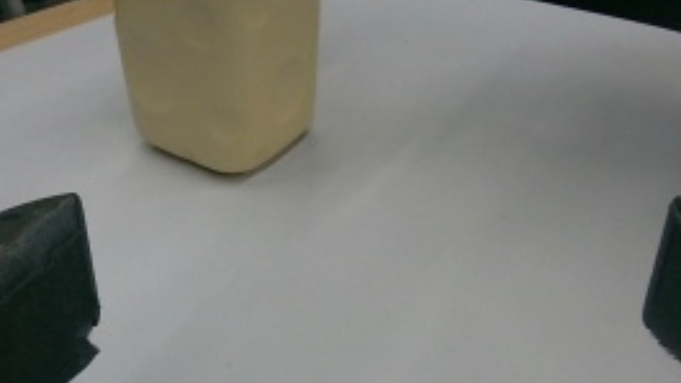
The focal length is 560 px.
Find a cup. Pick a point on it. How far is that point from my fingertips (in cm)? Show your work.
Where the fingertips would meet: pixel (381, 246), depth ≈ 11.2 cm
Cup: pixel (217, 8), depth ≈ 23.3 cm
Ahead = object depth - fingertip depth = 23.3 - 11.2 = 12.1 cm
Right of the fingertips ≈ -5.8 cm
Down from the fingertips ≈ -9.8 cm
Distance = sqrt(ahead^2 + right^2 + down^2) = sqrt(12.1^2 + (-5.8)^2 + (-9.8)^2) = 16.6 cm
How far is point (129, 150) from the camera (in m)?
0.311
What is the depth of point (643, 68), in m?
0.440
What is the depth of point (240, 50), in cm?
24.6
